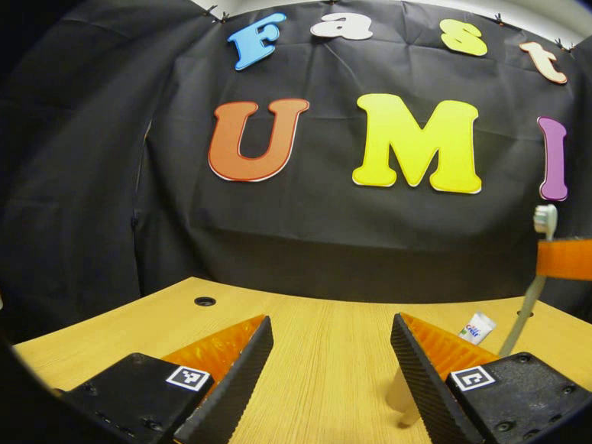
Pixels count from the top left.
Checking: how far is the spot at (331,223) from my camera right now?
[A] 188 cm [B] 37 cm [C] 63 cm [D] 109 cm
Answer:
C
camera distance: the spot at (248,85) less than the spot at (503,359)?
[A] Yes [B] No
Answer:
B
does the spot at (327,189) sit further than 40 cm away from the lens
[A] Yes [B] No
Answer:
A
From this vantage point, how far off is the spot at (222,201)?
[A] 275 cm [B] 71 cm [C] 139 cm [D] 544 cm
Answer:
B
Give me the range from the camera to the spot at (187,140).
[A] 72 cm [B] 155 cm
Answer:
A
